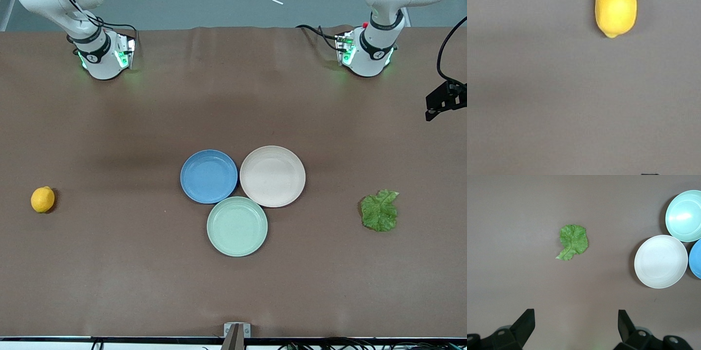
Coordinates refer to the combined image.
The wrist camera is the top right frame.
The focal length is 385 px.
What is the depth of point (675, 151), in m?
0.65
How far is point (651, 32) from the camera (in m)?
0.62
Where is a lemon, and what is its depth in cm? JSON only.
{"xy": [615, 8], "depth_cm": 54.7}
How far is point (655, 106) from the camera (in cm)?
64.0
